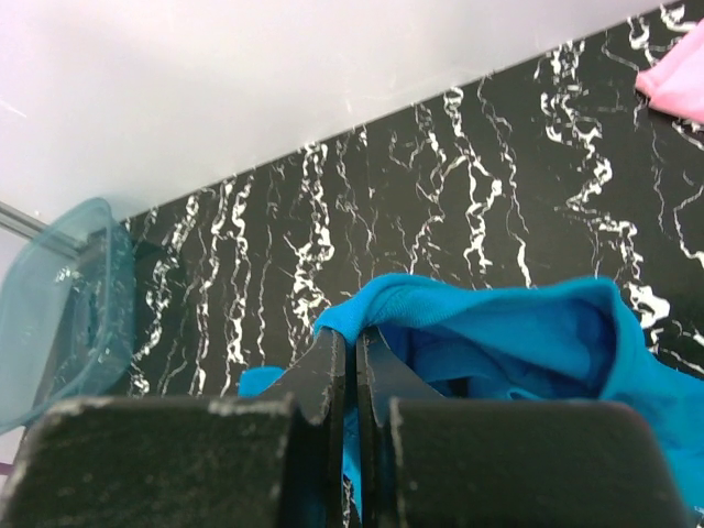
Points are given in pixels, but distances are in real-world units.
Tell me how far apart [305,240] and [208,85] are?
0.238 metres

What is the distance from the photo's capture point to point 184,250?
67.8 cm

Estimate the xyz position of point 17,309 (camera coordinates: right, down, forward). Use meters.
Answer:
(-0.562, 0.067, 0.705)

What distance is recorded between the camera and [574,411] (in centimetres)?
3.4

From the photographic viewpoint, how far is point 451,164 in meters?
0.526

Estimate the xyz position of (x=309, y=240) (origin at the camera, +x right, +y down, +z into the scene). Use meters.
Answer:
(-0.062, -0.038, 0.571)

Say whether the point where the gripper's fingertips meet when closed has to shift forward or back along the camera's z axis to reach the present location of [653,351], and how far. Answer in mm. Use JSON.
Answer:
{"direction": "forward", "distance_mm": 200}

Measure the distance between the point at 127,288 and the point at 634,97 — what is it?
0.733 metres

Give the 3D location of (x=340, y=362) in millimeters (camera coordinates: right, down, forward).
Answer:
(-4, 22, 100)

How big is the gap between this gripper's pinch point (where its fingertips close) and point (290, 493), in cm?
10.9

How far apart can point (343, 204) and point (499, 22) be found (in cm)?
28.6

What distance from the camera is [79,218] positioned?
749 mm

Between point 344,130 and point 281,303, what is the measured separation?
0.913 feet

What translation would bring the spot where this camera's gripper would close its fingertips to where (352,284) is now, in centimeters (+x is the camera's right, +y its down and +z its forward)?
(-0.3, -0.1, 36.1)

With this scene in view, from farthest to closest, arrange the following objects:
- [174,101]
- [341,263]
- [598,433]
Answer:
[174,101], [341,263], [598,433]

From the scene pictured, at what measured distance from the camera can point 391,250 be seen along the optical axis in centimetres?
50.8

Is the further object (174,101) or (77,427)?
(174,101)

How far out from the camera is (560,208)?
0.440m

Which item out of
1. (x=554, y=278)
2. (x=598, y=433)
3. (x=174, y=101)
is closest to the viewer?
(x=598, y=433)

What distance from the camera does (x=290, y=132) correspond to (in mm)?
638

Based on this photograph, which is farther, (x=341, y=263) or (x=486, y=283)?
(x=341, y=263)

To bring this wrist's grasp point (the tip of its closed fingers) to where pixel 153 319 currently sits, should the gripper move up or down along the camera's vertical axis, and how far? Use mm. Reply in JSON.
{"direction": "down", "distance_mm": 56}

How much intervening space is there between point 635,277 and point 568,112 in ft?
0.703

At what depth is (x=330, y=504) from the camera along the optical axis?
6.8cm

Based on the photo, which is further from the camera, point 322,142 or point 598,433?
point 322,142

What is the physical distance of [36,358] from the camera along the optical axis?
69.9 cm

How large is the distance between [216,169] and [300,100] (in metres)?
0.200
